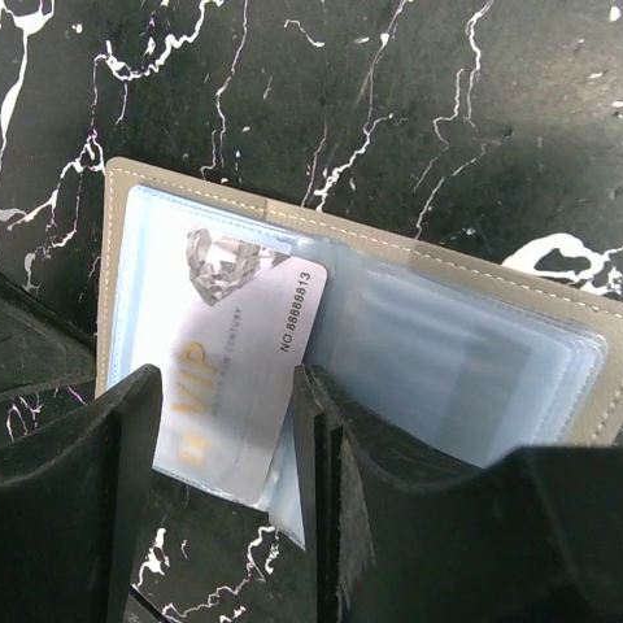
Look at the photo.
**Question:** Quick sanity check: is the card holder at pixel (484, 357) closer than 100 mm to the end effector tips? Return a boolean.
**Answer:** True

